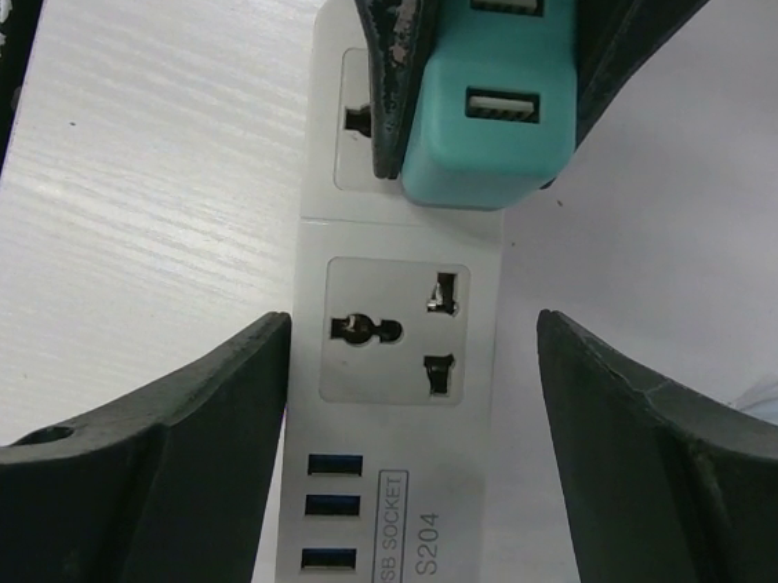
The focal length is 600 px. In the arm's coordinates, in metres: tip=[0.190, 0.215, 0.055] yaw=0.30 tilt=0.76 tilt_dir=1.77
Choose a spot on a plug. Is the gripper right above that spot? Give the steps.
Plug: at (486, 73)
Where the gripper would land: (412, 321)
Gap right in the image ≈ 0.008 m
Gap up in the image ≈ 0.053 m
Image right, in the arm's axes = (cos(yaw), sin(yaw)) = (cos(0.30), sin(0.30)) = (0.955, 0.296)
Image up, in the arm's axes = (-sin(yaw), cos(yaw)) = (-0.296, 0.955)
Move = gap right × image right + gap up × image up = 0.008 × (0.955, 0.296) + 0.053 × (-0.296, 0.955) = (-0.008, 0.053) m
Target = tip + move = (0.190, 0.215) + (-0.008, 0.053) = (0.182, 0.268) m
Length of the move = √((-0.008)² + 0.053²) = 0.054 m
Lined up (within 0.02 m)? 0.054 ≥ 0.02, so no
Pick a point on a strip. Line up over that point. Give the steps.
Strip: at (396, 308)
Where the gripper would land: (412, 321)
Gap right in the image ≈ -0.005 m
Gap up in the image ≈ 0.006 m
Image right, in the arm's axes = (cos(yaw), sin(yaw)) = (cos(0.30), sin(0.30)) = (0.955, 0.296)
Image up, in the arm's axes = (-sin(yaw), cos(yaw)) = (-0.296, 0.955)
Move = gap right × image right + gap up × image up = -0.005 × (0.955, 0.296) + 0.006 × (-0.296, 0.955) = (-0.007, 0.004) m
Target = tip + move = (0.190, 0.215) + (-0.007, 0.004) = (0.183, 0.219) m
Length of the move = √((-0.007)² + 0.004²) = 0.008 m
Already lined up (within 0.02 m)? 0.008 < 0.02, so yes
